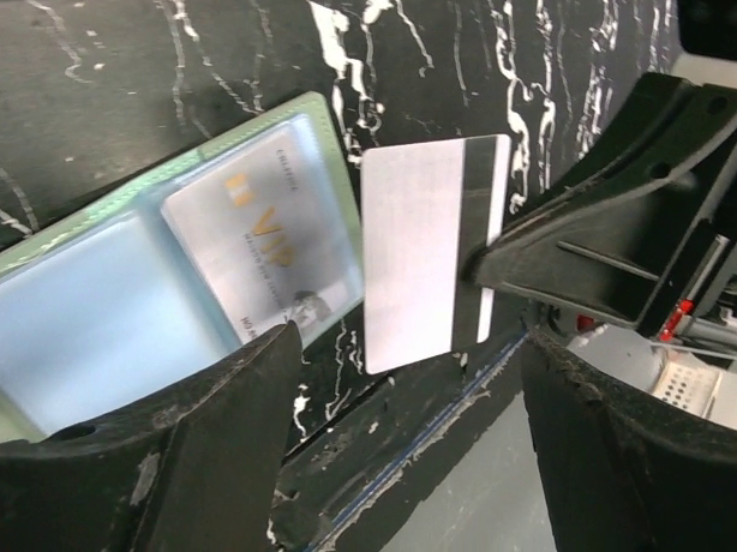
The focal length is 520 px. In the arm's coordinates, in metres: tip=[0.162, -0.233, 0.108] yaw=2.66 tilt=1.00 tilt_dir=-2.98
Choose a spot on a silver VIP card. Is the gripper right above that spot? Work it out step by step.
Silver VIP card: pixel (252, 215)
Going straight down, the gripper lands at: (238, 268)
Offset right in the picture ≈ 0.008 m
Offset up in the picture ≈ 0.020 m
Picture right, in the arm's axes = (cos(yaw), sin(yaw)) = (cos(2.66), sin(2.66)) = (-0.886, 0.463)
Picture up, in the arm's axes = (-sin(yaw), cos(yaw)) = (-0.463, -0.886)
Move = offset right × picture right + offset up × picture up = 0.008 × (-0.886, 0.463) + 0.020 × (-0.463, -0.886) = (-0.016, -0.014) m
Goal = tip + move = (0.162, -0.233) + (-0.016, -0.014) = (0.146, -0.247) m
Distance to move = √((-0.016)² + (-0.014)²) = 0.021 m
Lined up (within 0.02 m)? 0.021 ≥ 0.02, so no
